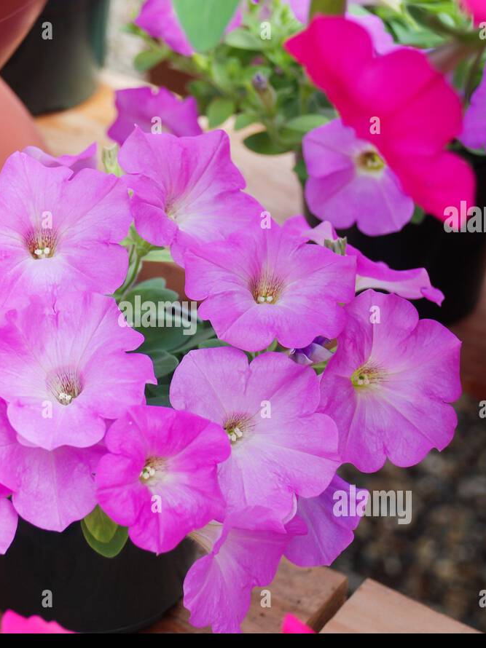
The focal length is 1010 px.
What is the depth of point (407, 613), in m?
0.64
